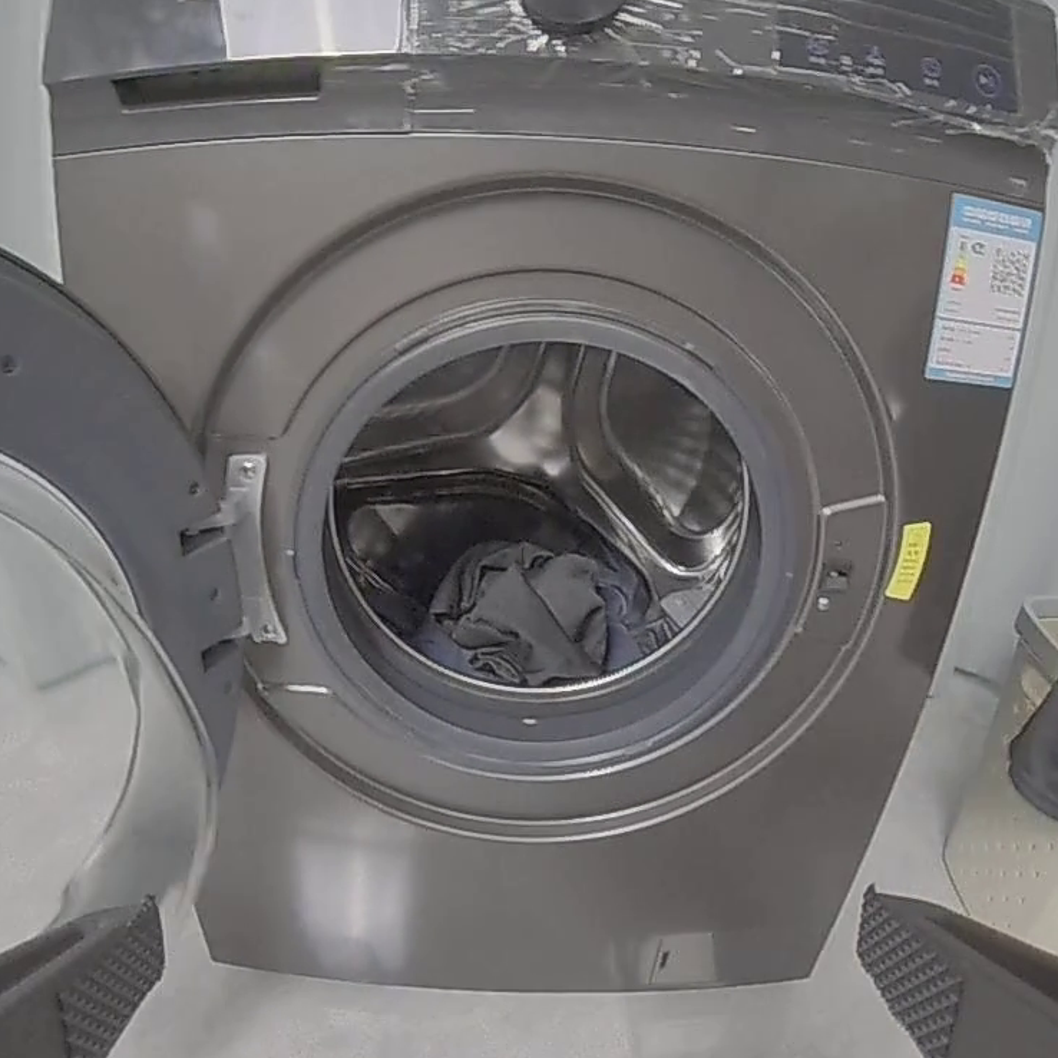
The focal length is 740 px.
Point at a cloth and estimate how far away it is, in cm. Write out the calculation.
Position in the image: (529, 618)
Edges: (535, 687), (562, 550)
Size in the image = √((562 − 535)² + (687 − 550)²) = 140 px
Physical size ≈ 11.9 cm
Distance = focal length × physical size ÷ size in the image = 740 × 11.9 ÷ 140 = 62.9 cm
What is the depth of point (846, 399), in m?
0.42
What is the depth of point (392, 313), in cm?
41.0
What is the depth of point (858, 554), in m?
0.46
